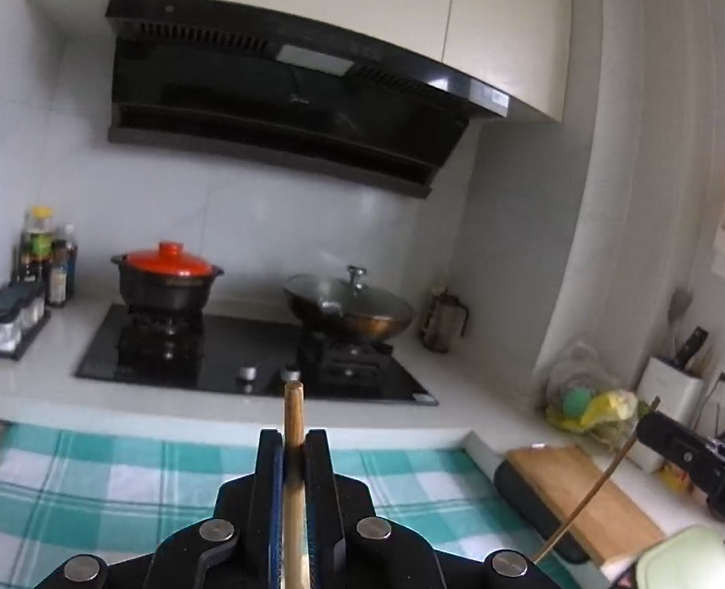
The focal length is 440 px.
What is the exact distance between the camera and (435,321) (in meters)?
1.346

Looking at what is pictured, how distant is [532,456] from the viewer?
0.766 meters

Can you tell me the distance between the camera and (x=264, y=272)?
123.1 centimetres

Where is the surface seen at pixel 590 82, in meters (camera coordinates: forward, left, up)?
(0.910, -0.599, 0.539)

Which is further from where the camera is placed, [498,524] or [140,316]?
[140,316]

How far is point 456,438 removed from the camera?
2.849 feet

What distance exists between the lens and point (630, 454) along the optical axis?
35.14 inches

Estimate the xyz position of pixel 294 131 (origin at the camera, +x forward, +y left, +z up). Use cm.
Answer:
(103.3, 15.8, 41.0)

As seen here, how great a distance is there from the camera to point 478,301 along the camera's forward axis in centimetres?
127.7

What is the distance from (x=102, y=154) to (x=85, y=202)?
14.0 centimetres

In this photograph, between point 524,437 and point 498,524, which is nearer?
point 498,524

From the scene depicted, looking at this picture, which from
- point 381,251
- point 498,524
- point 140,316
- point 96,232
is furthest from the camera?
point 381,251

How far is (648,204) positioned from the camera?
941 mm

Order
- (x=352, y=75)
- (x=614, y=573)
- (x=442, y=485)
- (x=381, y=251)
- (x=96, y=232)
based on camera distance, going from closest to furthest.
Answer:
(x=614, y=573)
(x=442, y=485)
(x=352, y=75)
(x=96, y=232)
(x=381, y=251)

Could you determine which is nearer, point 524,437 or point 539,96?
point 524,437

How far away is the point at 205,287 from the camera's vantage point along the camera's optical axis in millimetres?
887

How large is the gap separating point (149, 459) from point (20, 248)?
668mm

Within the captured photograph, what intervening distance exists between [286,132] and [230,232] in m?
0.326

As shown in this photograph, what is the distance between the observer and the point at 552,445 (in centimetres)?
87.6

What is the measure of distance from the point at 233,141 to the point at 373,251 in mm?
535

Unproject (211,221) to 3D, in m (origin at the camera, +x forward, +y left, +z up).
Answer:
(1.140, 0.408, 0.207)

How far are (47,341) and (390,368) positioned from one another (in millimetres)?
807

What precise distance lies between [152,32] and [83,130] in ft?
1.324
